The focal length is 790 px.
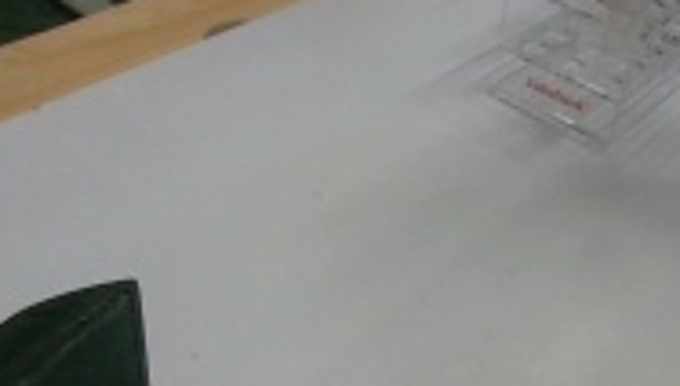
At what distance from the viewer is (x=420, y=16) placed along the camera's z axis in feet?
1.77

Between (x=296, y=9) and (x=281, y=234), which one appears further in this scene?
(x=296, y=9)

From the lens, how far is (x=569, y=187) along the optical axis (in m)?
0.40

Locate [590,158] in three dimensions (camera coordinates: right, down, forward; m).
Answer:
(0.136, -0.019, 0.420)

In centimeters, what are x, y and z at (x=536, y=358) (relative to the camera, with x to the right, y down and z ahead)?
(8.0, 6.7, 31.0)

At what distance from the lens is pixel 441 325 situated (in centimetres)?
32.4

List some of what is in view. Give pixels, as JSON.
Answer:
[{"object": "clear rack", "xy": [620, 38]}]

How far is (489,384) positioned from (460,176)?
133 mm

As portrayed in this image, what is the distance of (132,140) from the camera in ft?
1.37

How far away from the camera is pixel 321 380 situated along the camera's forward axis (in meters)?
0.30

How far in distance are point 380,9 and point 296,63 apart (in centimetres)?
9.1

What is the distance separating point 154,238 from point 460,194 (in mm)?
145

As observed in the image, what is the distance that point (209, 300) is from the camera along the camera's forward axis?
33.3 cm

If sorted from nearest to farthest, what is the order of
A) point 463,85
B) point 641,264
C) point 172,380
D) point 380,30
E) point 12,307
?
point 172,380 < point 12,307 < point 641,264 < point 463,85 < point 380,30

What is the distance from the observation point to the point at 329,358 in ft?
1.01

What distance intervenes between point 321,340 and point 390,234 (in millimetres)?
71

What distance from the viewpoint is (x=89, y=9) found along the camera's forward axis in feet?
5.78

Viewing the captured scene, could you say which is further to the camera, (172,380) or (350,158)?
(350,158)
